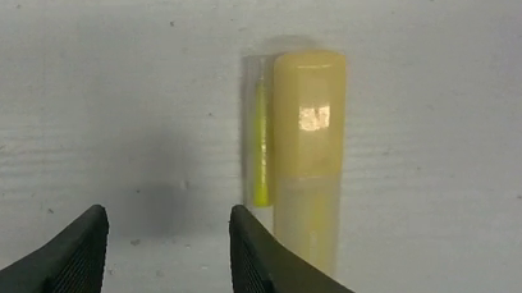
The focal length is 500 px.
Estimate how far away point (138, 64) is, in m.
0.168
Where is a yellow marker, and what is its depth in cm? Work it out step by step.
Position in the image: (307, 77)
Edge pixels: (274, 163), (340, 163)
Span in pixels = 340 - 274 = 66 px
True span ≈ 2.3 cm
Depth = focal length × true span / span in pixels = 500 × 2.3 / 66 = 17.4 cm
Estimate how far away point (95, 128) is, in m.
0.172
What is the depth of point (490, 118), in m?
0.187
